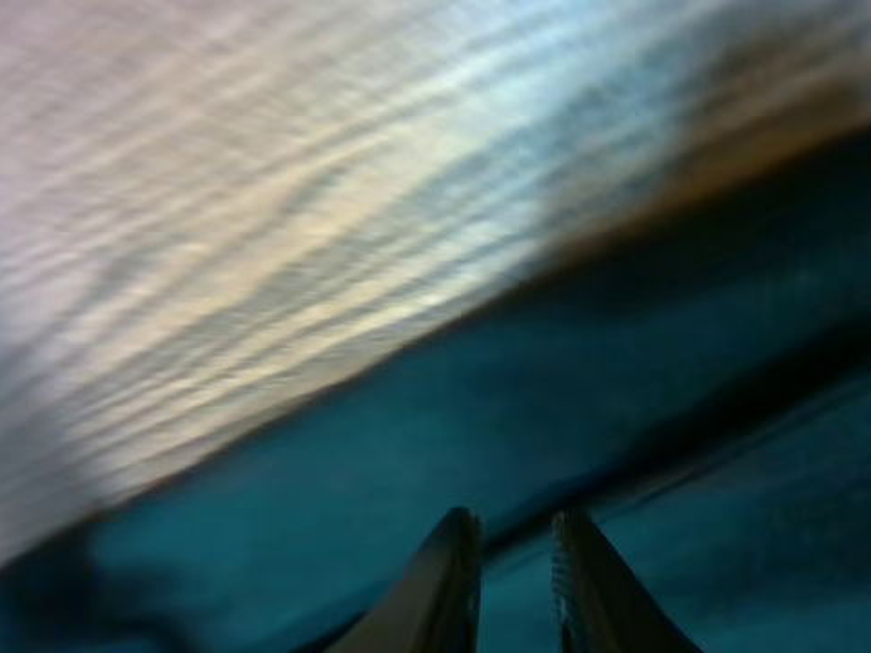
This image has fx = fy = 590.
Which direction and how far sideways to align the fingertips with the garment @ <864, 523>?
Roughly 0.076 meters right for the garment @ <864, 523>.
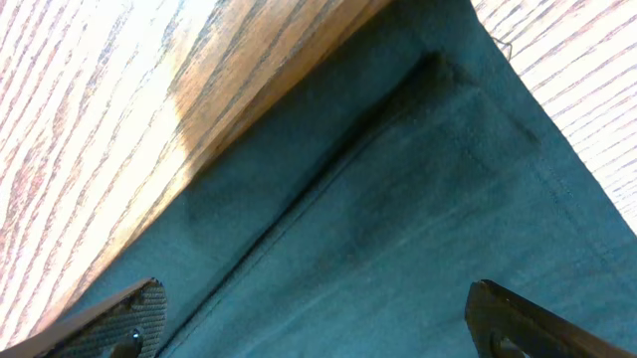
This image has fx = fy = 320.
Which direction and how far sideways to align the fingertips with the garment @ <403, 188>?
Roughly 0.042 meters right for the garment @ <403, 188>.
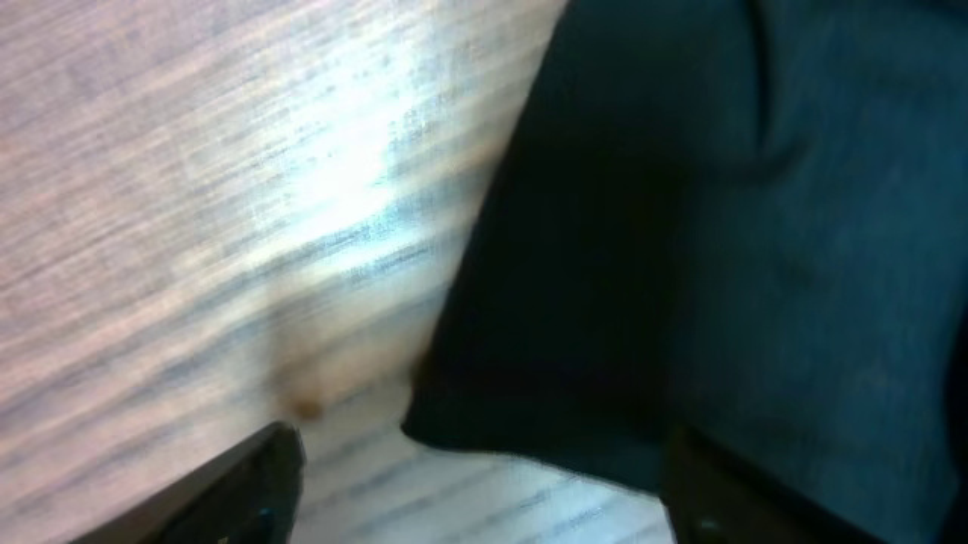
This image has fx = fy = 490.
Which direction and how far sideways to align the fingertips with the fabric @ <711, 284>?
Roughly 0.048 meters right for the fabric @ <711, 284>.
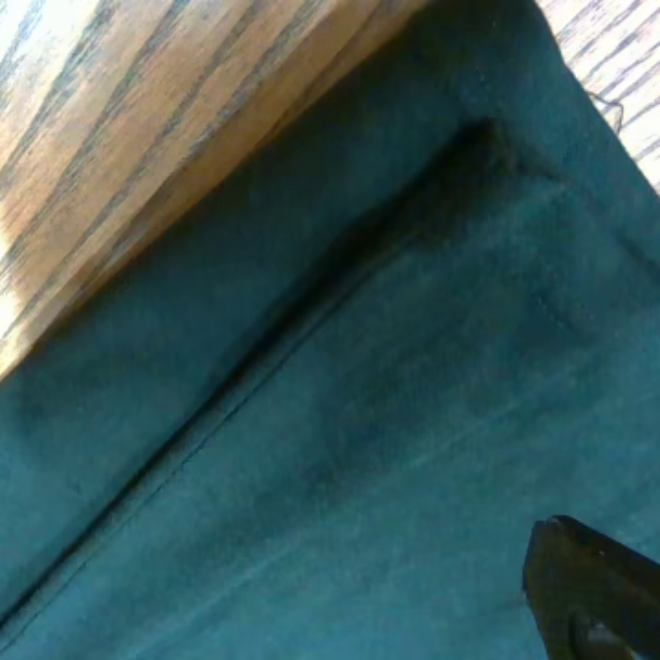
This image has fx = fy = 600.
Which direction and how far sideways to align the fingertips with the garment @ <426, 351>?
Roughly 0.046 meters right for the garment @ <426, 351>.
